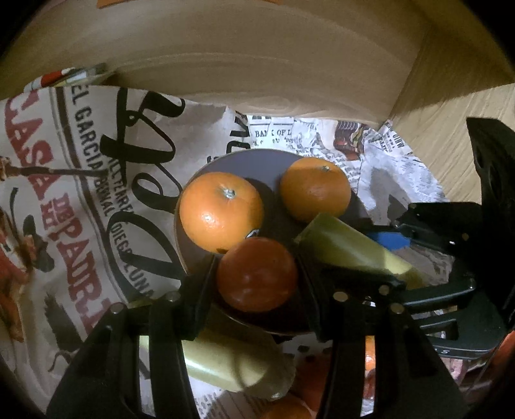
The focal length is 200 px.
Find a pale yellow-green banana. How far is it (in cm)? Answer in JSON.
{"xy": [348, 251], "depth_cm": 11.6}
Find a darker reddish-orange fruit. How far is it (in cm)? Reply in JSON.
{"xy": [256, 274], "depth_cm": 9.3}
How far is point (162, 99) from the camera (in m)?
0.130
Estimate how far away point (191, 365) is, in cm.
8.0
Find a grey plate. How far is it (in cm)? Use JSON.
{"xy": [232, 161], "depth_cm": 20.4}
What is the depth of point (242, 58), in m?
0.187
